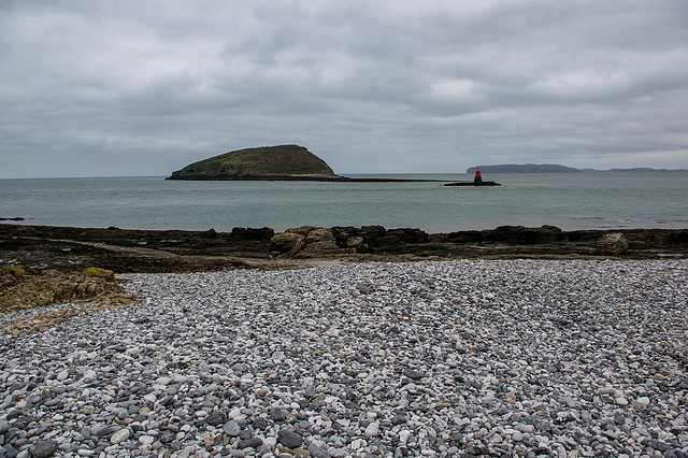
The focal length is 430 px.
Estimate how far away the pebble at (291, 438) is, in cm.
525.0
